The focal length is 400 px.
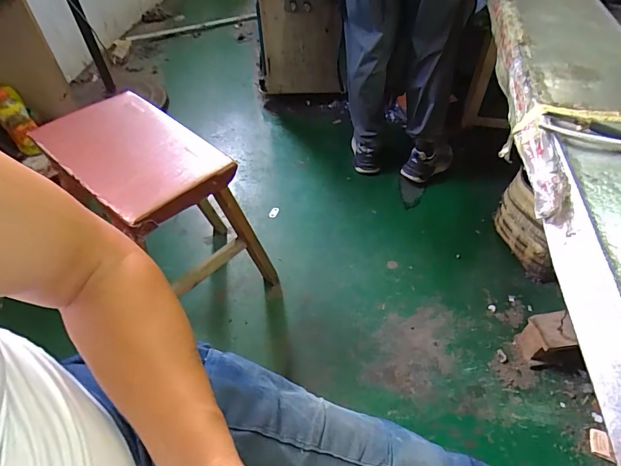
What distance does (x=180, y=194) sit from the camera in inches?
29.27

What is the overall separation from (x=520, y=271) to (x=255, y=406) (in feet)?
3.535

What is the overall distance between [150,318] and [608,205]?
0.507 meters

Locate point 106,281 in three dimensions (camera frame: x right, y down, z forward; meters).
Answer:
(-0.170, 0.042, 0.352)

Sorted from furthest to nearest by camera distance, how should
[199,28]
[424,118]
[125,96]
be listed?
[199,28], [424,118], [125,96]

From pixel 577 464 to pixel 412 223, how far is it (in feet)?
2.646

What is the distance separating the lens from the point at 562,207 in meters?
0.443

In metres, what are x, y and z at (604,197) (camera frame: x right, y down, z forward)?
(0.353, -0.042, 0.444)

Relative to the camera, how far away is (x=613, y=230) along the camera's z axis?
0.411 m

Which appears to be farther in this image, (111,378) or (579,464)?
(579,464)

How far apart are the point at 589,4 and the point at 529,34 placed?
0.211 m

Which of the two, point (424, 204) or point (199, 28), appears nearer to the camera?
point (424, 204)

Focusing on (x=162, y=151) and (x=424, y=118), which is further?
(x=424, y=118)

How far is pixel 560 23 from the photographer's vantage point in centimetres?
77.7

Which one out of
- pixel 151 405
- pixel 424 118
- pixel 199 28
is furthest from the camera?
pixel 199 28

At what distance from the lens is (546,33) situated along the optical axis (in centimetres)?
74.6

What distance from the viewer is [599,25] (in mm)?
749

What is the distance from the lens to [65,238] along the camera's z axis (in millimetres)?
315

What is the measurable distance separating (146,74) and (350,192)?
54.21 inches

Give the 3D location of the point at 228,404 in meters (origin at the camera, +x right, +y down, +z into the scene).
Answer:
(-0.083, 0.176, 0.413)

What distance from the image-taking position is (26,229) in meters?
0.283

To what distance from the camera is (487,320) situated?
1083mm

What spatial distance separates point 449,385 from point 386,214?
2.008ft
